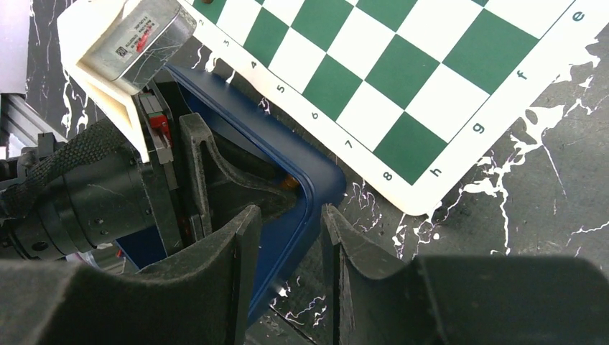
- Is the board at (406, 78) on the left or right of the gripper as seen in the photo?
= right
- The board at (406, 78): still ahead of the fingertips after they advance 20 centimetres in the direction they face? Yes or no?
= No.
